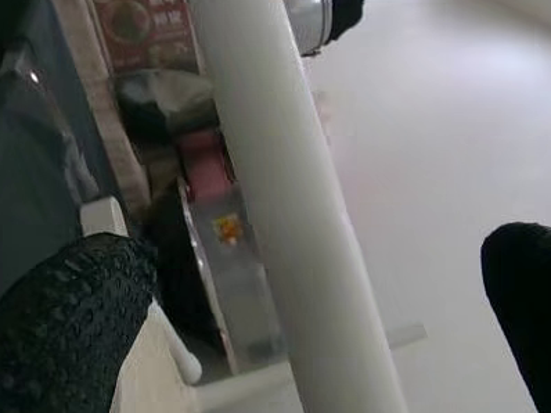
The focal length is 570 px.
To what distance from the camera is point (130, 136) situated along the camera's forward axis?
133.6cm

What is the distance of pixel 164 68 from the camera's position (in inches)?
50.08

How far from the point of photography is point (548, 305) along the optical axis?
0.082 m

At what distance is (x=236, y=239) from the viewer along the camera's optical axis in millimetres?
1215

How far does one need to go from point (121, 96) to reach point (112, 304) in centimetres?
123.7

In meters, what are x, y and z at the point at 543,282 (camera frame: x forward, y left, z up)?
(0.085, -0.040, -0.011)

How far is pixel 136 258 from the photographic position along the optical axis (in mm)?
96

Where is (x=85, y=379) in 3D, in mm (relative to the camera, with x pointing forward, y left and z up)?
(71, 24, -22)

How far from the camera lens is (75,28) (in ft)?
3.774

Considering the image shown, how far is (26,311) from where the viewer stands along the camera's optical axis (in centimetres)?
7.0

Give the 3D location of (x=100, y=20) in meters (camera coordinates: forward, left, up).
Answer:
(1.193, 0.374, 0.397)

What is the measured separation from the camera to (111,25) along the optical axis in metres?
1.205

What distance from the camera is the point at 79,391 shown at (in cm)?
6.9

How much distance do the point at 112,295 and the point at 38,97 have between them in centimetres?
55.8
